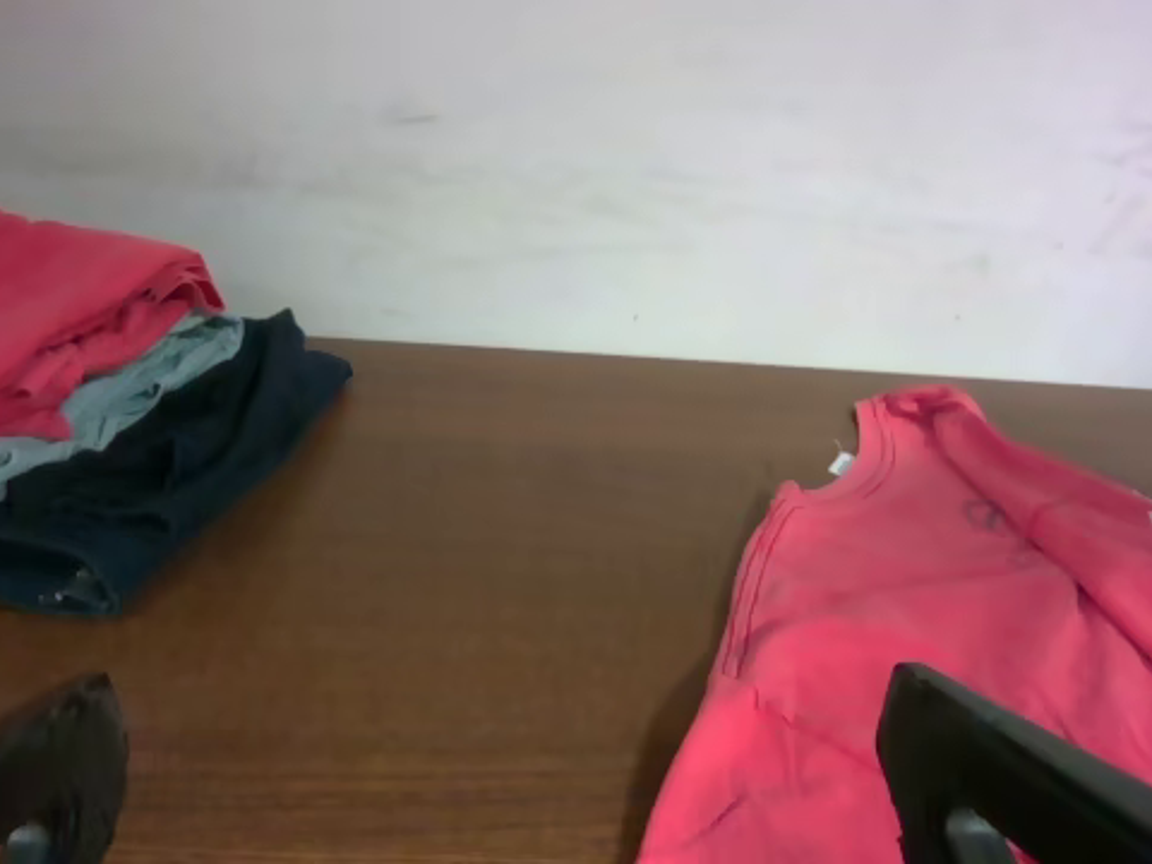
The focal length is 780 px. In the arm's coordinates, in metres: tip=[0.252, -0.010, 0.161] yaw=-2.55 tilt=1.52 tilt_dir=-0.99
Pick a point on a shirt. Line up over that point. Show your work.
Shirt: pixel (939, 625)
Spot straight below the gripper: below the picture
Offset right in the picture ≈ 0.219 m
Offset up in the picture ≈ 0.211 m
Picture right, in the arm's axes = (cos(yaw), sin(yaw)) = (cos(-2.55), sin(-2.55)) = (-0.830, -0.558)
Picture up, in the arm's axes = (-sin(yaw), cos(yaw)) = (0.558, -0.830)
Move = offset right × picture right + offset up × picture up = 0.219 × (-0.830, -0.558) + 0.211 × (0.558, -0.830) = (-0.064, -0.297) m
New position = tip + move = (0.252, -0.010) + (-0.064, -0.297) = (0.188, -0.307) m
Distance to move = √((-0.064)² + (-0.297)²) = 0.304 m
Lined up before moving (within 0.02 m)? 0.304 ≥ 0.02, so no
